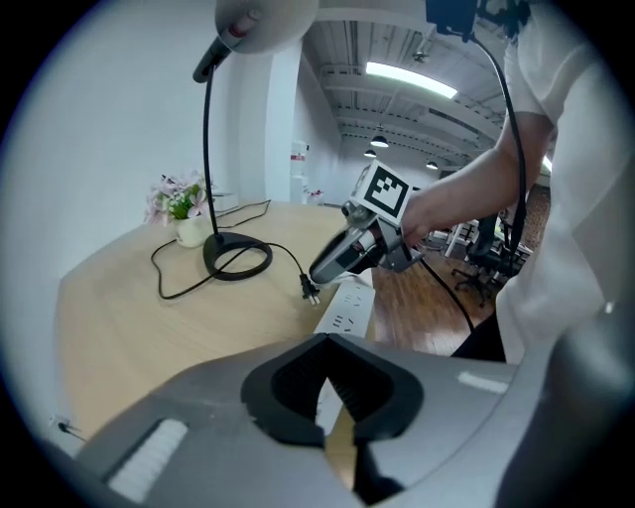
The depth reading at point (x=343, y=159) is 376.5 cm.
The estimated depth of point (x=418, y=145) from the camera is 305.8 cm.
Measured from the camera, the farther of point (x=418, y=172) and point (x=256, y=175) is point (x=418, y=172).
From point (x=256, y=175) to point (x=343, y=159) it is 371.1 cm.
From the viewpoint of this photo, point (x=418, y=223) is 19.6 cm away.
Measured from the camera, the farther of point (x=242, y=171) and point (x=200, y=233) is point (x=242, y=171).
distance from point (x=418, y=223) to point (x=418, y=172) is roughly 492.6 cm
